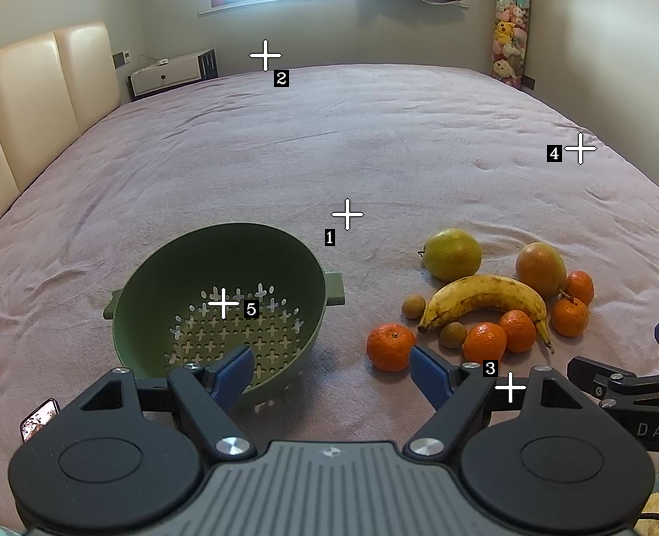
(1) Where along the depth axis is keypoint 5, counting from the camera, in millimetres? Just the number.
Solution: 361
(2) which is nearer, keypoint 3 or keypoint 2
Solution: keypoint 3
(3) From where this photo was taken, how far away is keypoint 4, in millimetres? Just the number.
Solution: 691
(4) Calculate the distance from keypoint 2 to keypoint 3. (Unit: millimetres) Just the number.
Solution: 2380
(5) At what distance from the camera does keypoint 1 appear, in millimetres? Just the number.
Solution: 473
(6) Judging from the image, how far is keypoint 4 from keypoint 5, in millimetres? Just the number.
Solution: 975
